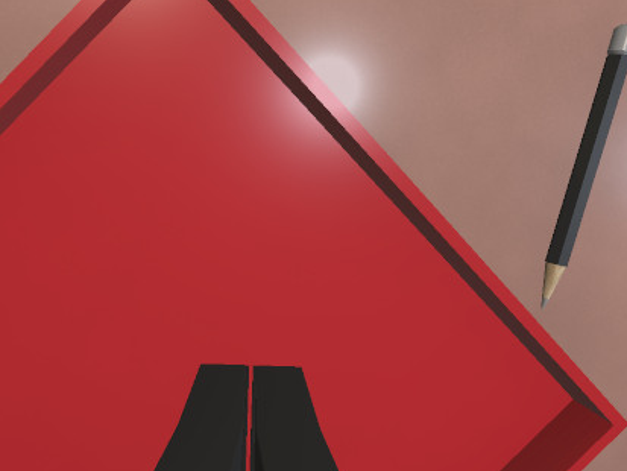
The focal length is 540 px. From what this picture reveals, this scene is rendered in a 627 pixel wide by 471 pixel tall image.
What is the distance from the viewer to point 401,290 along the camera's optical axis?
0.17 metres

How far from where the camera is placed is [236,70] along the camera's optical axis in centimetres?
14.9

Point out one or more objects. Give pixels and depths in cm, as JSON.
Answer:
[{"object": "pencil", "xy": [589, 154], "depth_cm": 17.6}, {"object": "tray", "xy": [103, 301], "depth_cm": 15.0}]

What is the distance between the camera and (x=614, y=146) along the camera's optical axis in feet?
0.61

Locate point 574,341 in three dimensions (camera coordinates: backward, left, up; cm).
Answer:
(-19.4, -8.9, -3.6)

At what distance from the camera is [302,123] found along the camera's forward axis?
15.6cm

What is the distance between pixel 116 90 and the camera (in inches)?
5.58

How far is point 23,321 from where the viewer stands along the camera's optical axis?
0.14 m

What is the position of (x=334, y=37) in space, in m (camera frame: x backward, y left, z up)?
(-0.157, -0.006, 0.057)

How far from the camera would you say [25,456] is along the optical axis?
5.97 inches

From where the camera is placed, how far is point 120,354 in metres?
0.15

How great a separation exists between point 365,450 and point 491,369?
0.05 m
